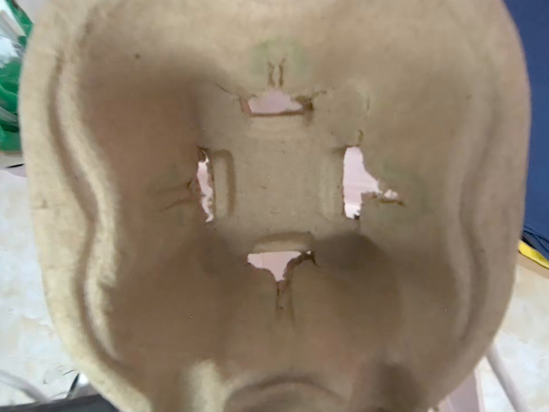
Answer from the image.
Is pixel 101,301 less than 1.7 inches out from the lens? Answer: no
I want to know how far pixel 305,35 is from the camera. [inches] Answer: Seen from the camera, pixel 305,35 lies at a depth of 3.2 inches.
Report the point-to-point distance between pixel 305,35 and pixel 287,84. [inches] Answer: Measured point to point, pixel 305,35 and pixel 287,84 are 0.7 inches apart.
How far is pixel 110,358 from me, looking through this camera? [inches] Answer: The distance between the lens and pixel 110,358 is 3.5 inches.
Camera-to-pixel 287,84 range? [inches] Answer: Pixel 287,84 is at a depth of 3.9 inches.
